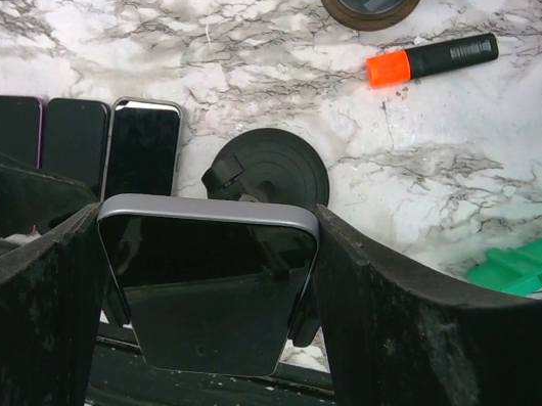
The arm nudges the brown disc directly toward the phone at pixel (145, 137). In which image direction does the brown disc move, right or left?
Left.

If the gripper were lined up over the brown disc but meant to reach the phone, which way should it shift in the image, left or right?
Left.

